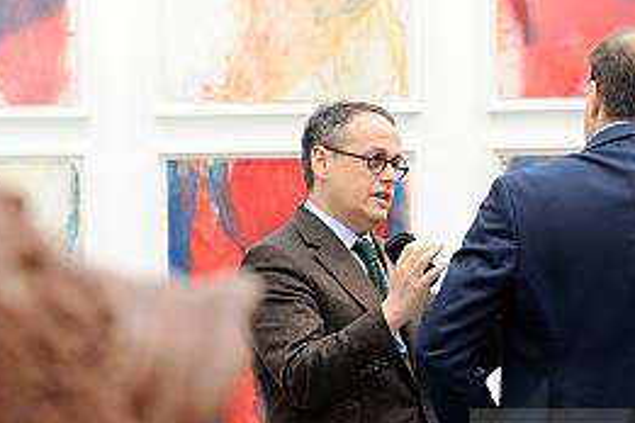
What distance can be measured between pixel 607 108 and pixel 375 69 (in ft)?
12.9

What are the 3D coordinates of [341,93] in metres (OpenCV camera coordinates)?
(0.09, -0.44, 8.91)

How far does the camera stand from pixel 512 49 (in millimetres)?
8913

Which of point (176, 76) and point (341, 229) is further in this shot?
point (176, 76)

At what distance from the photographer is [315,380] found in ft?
17.3

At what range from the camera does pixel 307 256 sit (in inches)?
218

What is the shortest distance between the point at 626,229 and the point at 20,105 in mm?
4459

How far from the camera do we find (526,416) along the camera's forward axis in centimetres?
486

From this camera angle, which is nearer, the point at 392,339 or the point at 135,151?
the point at 392,339

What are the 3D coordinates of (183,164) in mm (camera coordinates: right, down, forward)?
(-497, -176, 8888)

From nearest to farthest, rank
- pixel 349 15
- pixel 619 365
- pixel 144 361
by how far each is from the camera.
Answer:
pixel 144 361, pixel 619 365, pixel 349 15

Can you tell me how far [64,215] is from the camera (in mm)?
8906

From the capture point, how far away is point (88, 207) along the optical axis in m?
8.90

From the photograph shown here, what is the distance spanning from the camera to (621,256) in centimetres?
479

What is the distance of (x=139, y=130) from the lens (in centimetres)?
888

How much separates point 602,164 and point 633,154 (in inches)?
2.6

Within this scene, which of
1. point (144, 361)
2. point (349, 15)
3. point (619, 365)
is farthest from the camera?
point (349, 15)

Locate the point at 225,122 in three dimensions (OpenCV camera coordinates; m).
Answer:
(-0.34, -0.33, 8.86)

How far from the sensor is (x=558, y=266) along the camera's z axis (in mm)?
4797

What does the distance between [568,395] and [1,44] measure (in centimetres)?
452

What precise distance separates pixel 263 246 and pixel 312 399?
43 cm

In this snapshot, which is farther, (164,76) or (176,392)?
(164,76)

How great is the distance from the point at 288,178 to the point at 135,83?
668 mm
